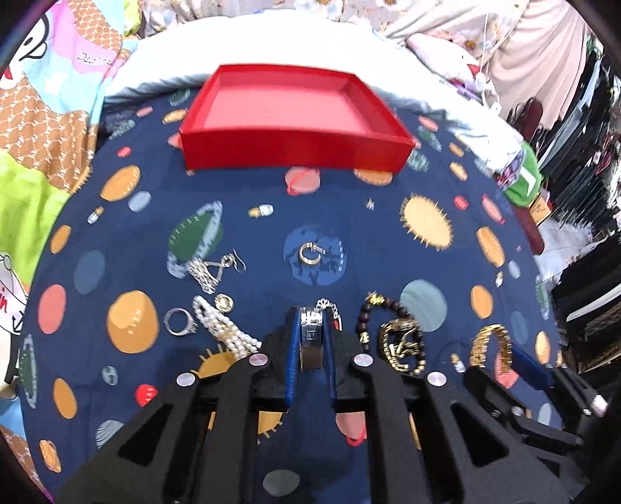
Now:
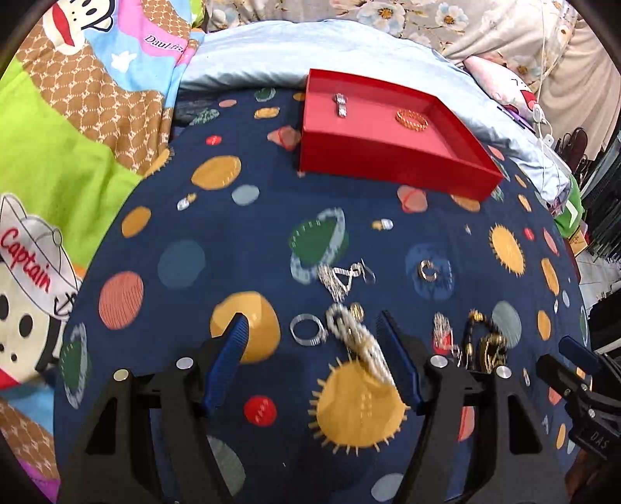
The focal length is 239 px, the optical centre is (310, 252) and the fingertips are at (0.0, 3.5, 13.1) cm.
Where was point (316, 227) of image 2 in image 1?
[194, 223]
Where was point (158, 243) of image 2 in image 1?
[74, 256]
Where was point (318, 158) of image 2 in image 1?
[202, 155]
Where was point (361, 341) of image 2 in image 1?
[222, 331]
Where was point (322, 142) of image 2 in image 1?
[204, 139]
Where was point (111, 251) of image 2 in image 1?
[45, 269]
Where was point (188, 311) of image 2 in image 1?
[93, 312]
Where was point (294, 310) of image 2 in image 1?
[169, 304]
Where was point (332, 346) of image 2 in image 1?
[202, 335]
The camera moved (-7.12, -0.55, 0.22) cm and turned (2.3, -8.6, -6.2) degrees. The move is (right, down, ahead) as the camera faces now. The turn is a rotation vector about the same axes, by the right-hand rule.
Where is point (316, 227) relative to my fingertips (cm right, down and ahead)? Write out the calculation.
Same point in image 1: (194, 223)
Lens distortion: too large to triangulate
Depth ≈ 19.4 cm
Right of the camera = (x - centre x) × depth / focal length = (316 - 310) × 19.4 / 239 = 0.5 cm
Down from the camera = (y - centre y) × depth / focal length = (227 - 252) × 19.4 / 239 = -2.0 cm
From the fingertips = (right, down, depth) - fingertips = (0.5, -2.0, 19.4) - (0.0, 3.5, 13.1) = (0.5, -5.5, 6.3) cm
Between the fingers? no
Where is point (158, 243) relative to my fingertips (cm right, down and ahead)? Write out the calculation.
Same point in image 1: (74, 256)
Lens distortion: too large to triangulate
Depth ≈ 17.1 cm
Right of the camera ≈ -12.7 cm
Down from the camera ≈ -0.7 cm
From the fingertips = (right, down, depth) - fingertips = (-12.7, -0.7, 17.1) - (0.0, 3.5, 13.1) = (-12.7, -4.2, 4.0) cm
Between the fingers? no
